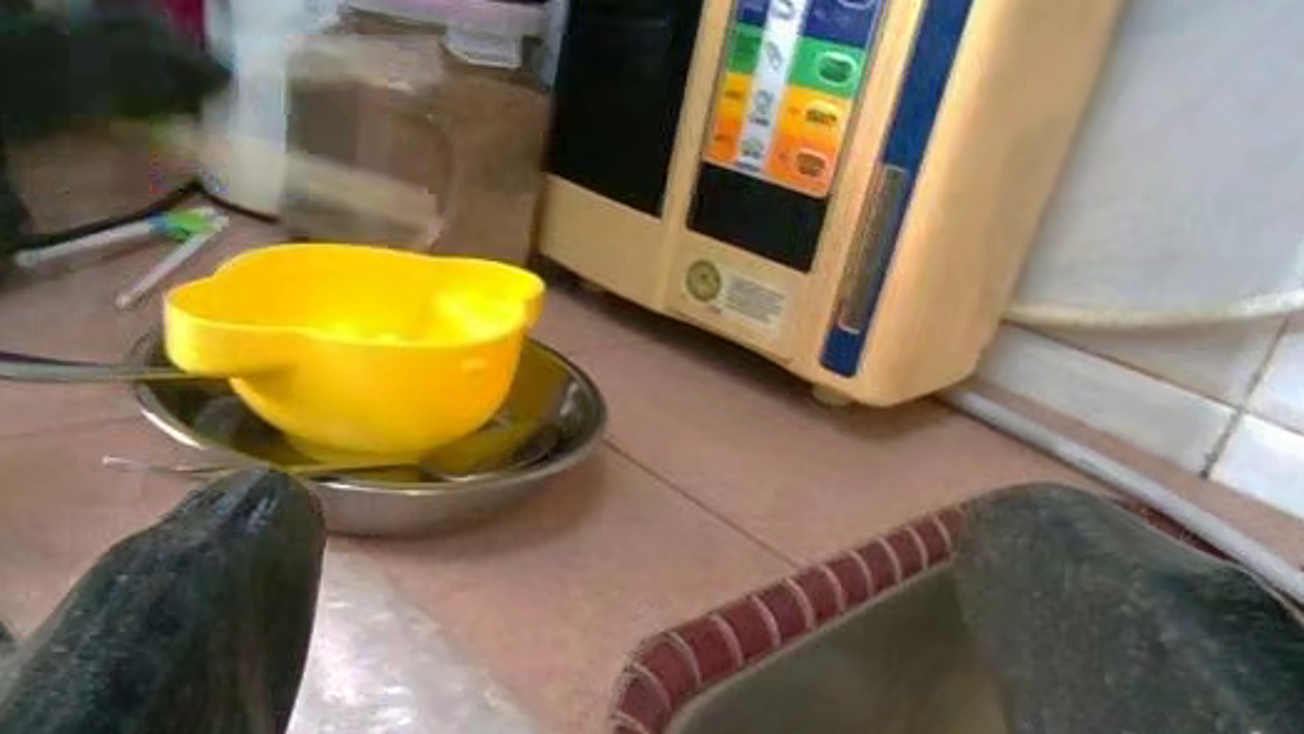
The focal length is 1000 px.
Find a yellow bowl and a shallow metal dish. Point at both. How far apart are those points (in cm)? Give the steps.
Yellow bowl: pixel (374, 354), depth ≈ 30.1 cm
Shallow metal dish: pixel (389, 503), depth ≈ 30.2 cm
Offset in the image plane ≈ 4.5 cm
Depth offset = 30.2 − 30.1 = 0.1 cm
Total distance = √(offset in the image plane² + depth offset²) = √(4.5² + 0.1²) = 4.5 cm
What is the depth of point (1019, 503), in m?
0.093
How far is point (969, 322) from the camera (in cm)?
45.0
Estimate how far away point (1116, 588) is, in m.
0.076
